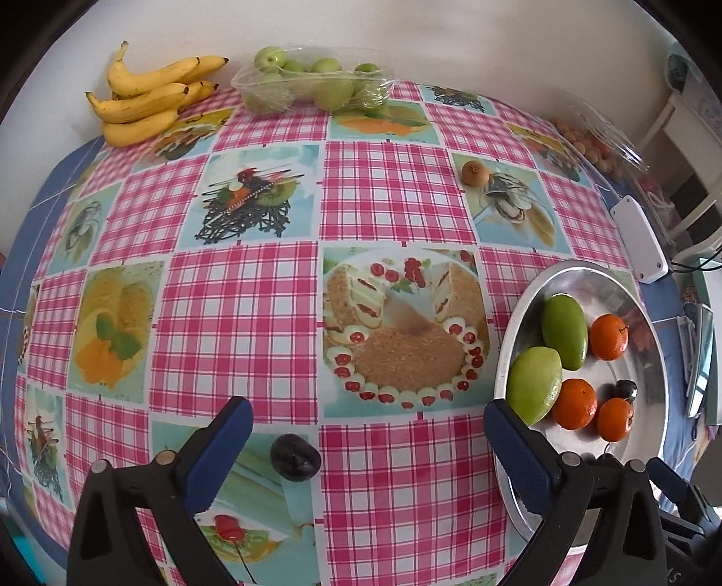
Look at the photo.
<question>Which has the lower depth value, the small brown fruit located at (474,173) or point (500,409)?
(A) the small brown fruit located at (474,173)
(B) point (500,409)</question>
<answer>B</answer>
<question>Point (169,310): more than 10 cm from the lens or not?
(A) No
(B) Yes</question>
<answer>B</answer>
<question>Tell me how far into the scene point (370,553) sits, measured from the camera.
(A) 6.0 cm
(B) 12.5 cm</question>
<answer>B</answer>
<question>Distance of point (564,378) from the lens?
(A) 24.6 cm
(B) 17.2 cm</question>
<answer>B</answer>
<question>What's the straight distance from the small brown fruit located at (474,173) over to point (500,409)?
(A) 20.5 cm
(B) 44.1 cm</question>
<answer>A</answer>
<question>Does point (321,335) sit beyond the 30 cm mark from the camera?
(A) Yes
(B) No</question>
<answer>B</answer>
